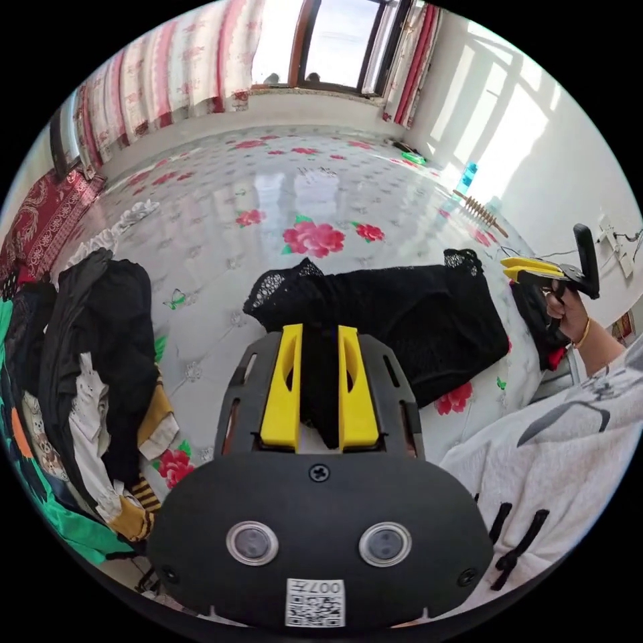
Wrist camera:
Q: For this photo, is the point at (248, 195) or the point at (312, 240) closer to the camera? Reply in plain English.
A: The point at (312, 240), I think.
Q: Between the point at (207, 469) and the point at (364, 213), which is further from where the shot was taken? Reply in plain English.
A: The point at (364, 213).
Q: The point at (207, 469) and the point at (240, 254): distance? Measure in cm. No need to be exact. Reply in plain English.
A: Straight line: 40 centimetres.
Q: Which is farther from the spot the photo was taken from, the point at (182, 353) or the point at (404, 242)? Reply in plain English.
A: That's the point at (404, 242).
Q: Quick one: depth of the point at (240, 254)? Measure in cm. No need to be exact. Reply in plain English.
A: I'd say 36 centimetres.
